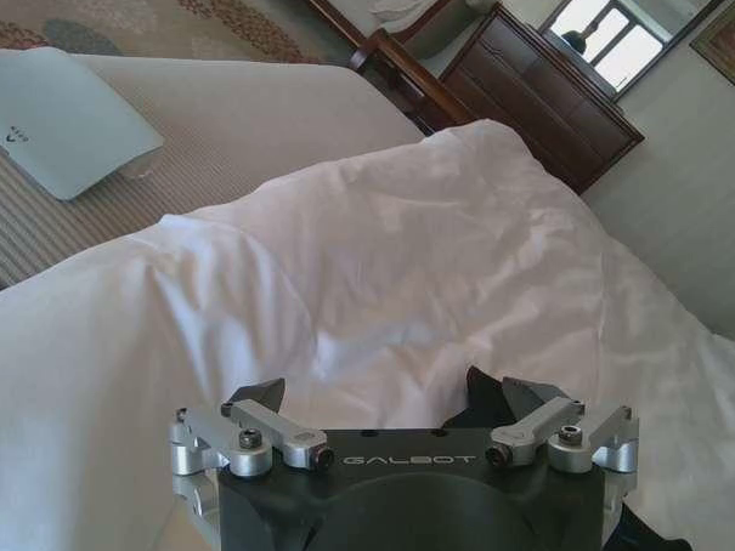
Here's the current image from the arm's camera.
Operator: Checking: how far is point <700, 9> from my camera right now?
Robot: About 2.71 meters from the camera.
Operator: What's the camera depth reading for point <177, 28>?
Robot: Somewhere near 2.08 meters.
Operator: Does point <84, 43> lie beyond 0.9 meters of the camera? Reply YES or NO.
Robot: YES.
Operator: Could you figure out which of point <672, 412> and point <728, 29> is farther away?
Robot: Point <728, 29> lies farther out.
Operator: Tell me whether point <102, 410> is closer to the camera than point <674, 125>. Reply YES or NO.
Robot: YES.
